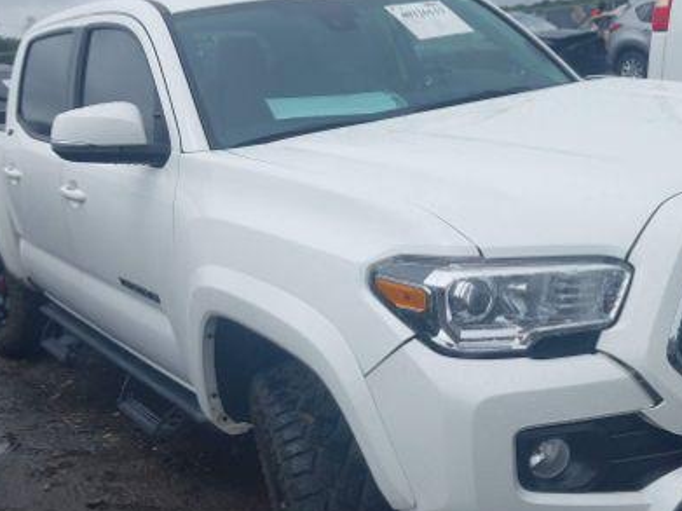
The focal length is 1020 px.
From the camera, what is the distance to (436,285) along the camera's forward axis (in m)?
2.18

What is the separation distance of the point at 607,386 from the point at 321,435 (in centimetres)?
81

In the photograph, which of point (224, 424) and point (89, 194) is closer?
point (224, 424)

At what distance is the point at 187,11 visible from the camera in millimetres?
3674

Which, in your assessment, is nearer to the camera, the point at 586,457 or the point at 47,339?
the point at 586,457

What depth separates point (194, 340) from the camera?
3085 millimetres

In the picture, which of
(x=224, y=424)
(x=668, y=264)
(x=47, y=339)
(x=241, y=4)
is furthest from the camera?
(x=47, y=339)

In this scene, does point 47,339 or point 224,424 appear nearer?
point 224,424

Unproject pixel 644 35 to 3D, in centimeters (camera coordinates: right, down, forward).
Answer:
(413, -300, 1364)

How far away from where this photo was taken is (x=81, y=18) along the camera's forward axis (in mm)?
4443

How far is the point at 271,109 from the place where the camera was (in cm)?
335

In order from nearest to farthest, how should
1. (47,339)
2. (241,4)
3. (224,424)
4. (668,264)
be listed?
1. (668,264)
2. (224,424)
3. (241,4)
4. (47,339)

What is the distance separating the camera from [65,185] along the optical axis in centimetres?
414

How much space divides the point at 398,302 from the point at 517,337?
27 cm

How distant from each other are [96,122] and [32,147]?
1594 millimetres

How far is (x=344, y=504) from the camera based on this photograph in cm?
252

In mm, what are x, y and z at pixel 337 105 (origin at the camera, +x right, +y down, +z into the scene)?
(-10, -500, 3418)

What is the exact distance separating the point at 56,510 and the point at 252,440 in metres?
0.84

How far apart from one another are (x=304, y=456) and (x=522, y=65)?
80.1 inches

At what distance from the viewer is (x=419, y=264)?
87.9 inches

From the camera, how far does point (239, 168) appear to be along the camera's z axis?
2.91 meters

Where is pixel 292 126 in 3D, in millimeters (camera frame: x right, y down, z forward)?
(-154, -411, 3275)

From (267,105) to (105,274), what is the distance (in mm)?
1047
